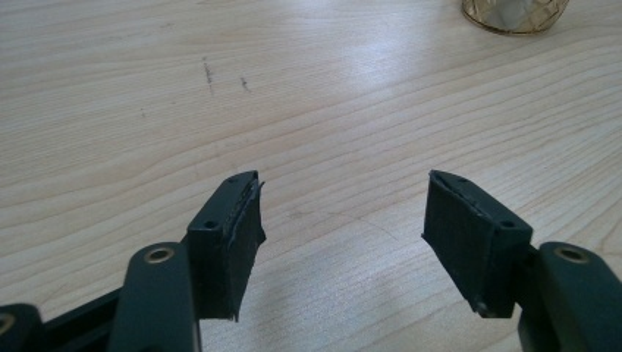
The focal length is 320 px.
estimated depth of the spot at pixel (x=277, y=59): 0.22 metres.
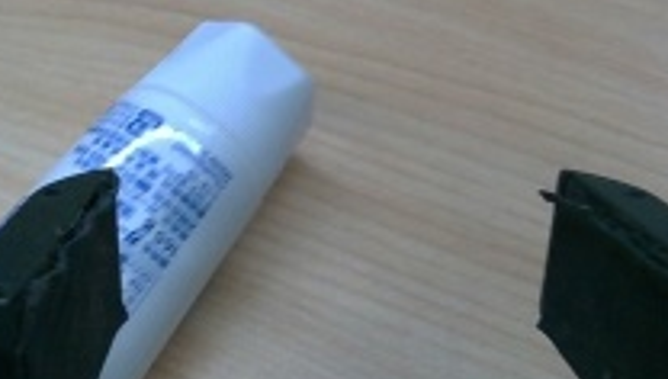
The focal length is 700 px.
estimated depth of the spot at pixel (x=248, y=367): 0.15 metres.
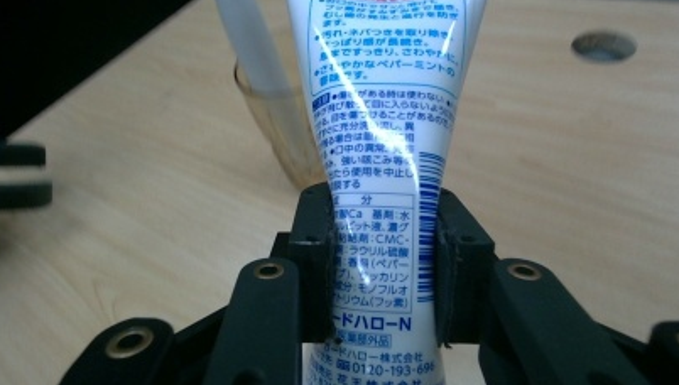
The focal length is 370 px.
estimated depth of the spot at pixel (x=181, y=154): 0.33 metres.
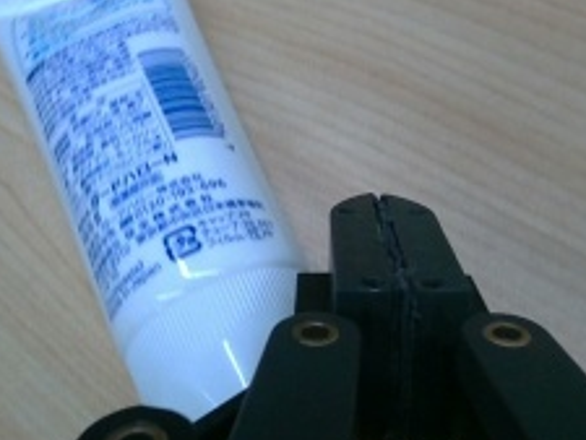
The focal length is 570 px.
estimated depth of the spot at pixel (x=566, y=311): 0.12 metres.
